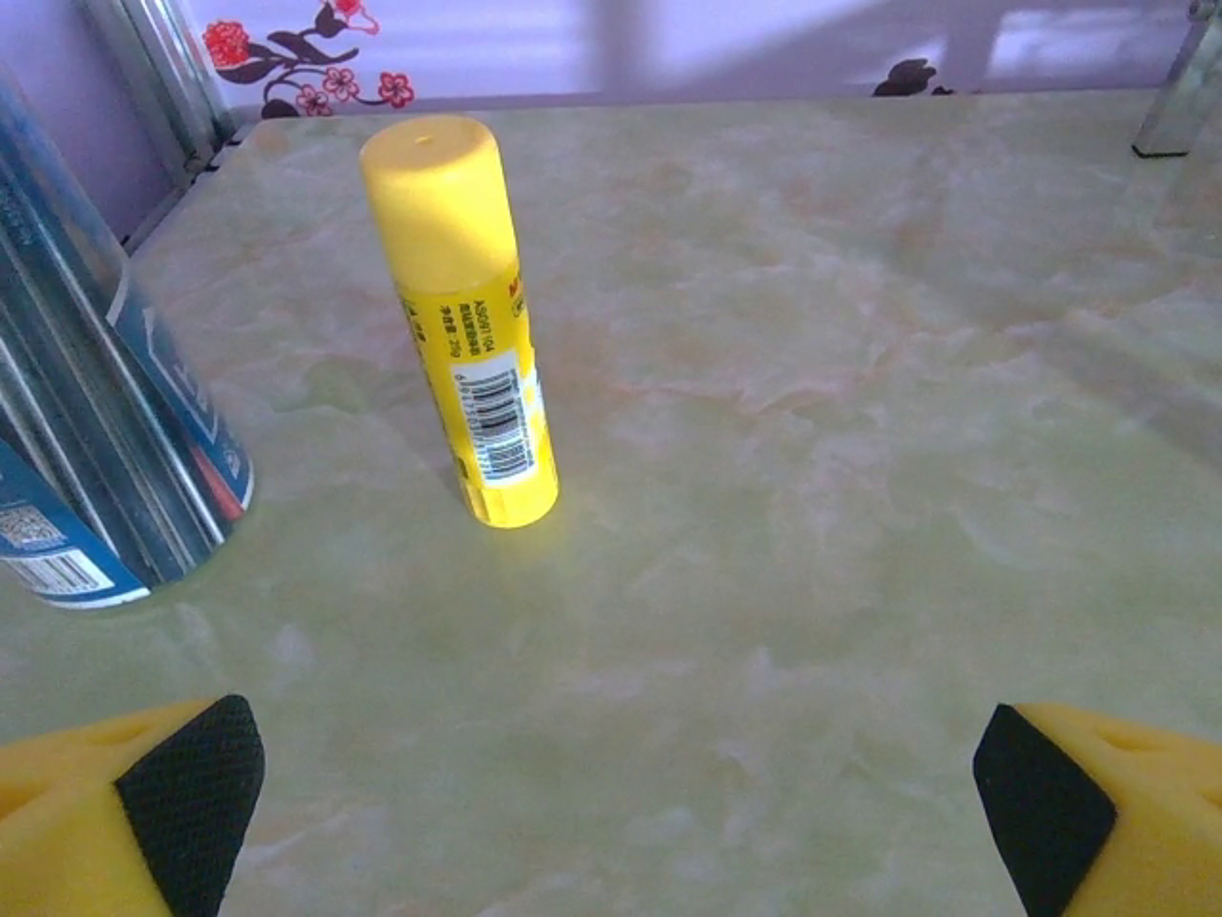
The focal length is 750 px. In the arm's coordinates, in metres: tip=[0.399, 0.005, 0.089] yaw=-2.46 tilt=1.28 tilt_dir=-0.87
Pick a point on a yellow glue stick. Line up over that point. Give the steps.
Yellow glue stick: at (468, 325)
Spot straight below the gripper: (640, 866)
Error right in the image ≈ -0.032 m
Error up in the image ≈ 0.083 m
Image right, in the arm's axes = (cos(yaw), sin(yaw)) = (cos(-2.46), sin(-2.46)) = (-0.777, -0.630)
Image up, in the arm's axes = (-sin(yaw), cos(yaw)) = (0.630, -0.777)
Move = error right × image right + error up × image up = -0.032 × (-0.777, -0.630) + 0.083 × (0.630, -0.777) = (0.077, -0.044) m
Goal = tip + move = (0.399, 0.005) + (0.077, -0.044) = (0.476, -0.039) m
Length of the move = √(0.077² + (-0.044)²) = 0.089 m
Lined up before moving (within 0.02 m)? 0.089 ≥ 0.02, so no
